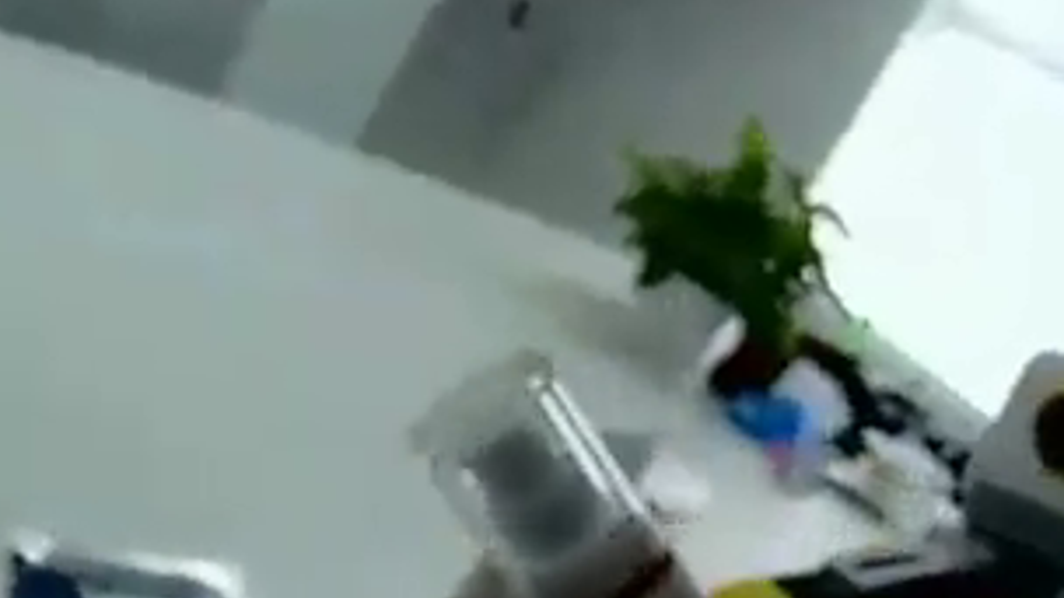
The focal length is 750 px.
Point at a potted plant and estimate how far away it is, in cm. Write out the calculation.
Location: (719, 229)
Edge pixels: (669, 158), (796, 334)
Size in the image = sqrt((796 - 669)**2 + (334 - 158)**2) = 217 px
True size ~ 33.1 cm
Distance from the camera = focal length * true size / size in the image = 750 * 33.1 / 217 = 114.4 cm
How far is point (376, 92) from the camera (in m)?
2.91
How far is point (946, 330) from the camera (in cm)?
206.1
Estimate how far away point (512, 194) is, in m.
3.03
